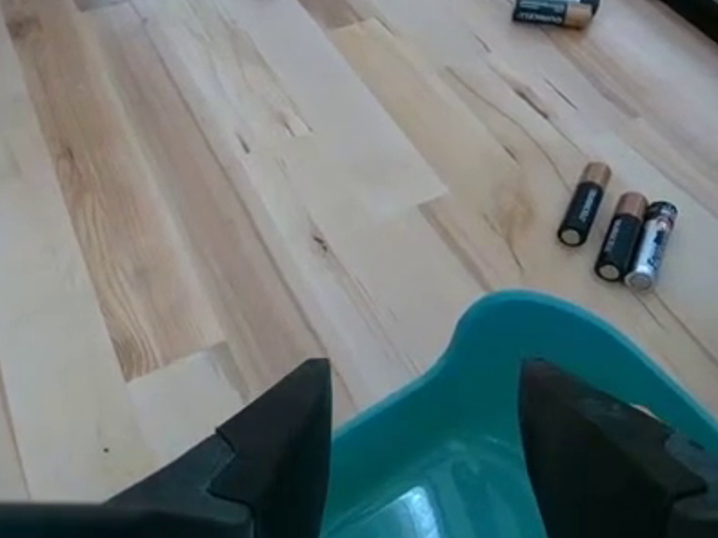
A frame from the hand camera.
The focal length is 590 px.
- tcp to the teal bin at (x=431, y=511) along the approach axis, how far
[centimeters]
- About 7.3 centimeters, forward only.
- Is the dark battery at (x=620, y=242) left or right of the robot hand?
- For the dark battery at (x=620, y=242), it's right.
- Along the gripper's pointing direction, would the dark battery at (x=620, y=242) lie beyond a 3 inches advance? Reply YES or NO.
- YES
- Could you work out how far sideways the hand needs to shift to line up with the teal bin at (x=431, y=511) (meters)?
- Roughly 0.012 meters right for the teal bin at (x=431, y=511).
